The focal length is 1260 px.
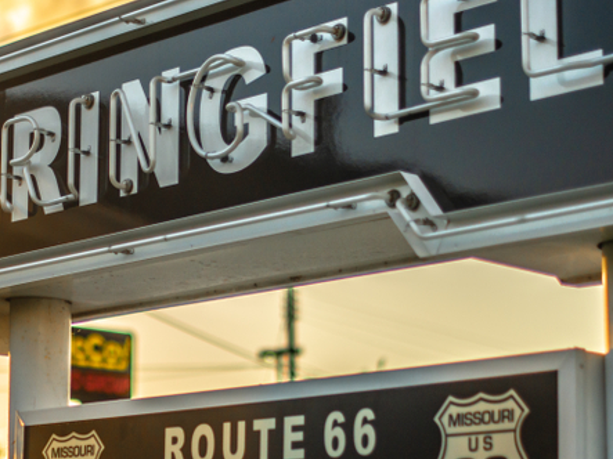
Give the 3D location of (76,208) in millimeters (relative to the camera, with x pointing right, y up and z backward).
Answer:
(-1035, 98, -5640)

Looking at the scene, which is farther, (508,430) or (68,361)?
(68,361)

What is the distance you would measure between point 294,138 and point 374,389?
1009 millimetres

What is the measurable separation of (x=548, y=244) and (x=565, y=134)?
1.27ft

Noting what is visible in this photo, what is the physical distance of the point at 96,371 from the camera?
10.2 metres

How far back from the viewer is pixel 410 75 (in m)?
4.61

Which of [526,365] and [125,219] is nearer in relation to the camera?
[526,365]

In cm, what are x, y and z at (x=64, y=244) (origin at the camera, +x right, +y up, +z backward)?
(-109, -6, -564)

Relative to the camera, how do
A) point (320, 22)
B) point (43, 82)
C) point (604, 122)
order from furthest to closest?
point (43, 82), point (320, 22), point (604, 122)

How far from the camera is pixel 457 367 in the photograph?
453cm

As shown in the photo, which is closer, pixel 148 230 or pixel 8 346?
pixel 148 230

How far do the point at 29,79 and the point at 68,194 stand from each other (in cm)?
69

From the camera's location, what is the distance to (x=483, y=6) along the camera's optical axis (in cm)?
446

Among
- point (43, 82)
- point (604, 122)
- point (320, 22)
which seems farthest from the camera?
point (43, 82)

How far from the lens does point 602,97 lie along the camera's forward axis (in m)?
4.11

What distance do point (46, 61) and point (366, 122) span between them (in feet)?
6.19

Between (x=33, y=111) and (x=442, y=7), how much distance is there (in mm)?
2229

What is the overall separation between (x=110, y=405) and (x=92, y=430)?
175mm

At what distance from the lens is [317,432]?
15.9 ft

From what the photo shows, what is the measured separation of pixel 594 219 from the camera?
409 cm

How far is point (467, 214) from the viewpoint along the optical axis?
438 cm

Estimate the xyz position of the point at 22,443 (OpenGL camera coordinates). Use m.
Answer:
(-1.34, -1.01, -5.86)

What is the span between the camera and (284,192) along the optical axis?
4.93 metres
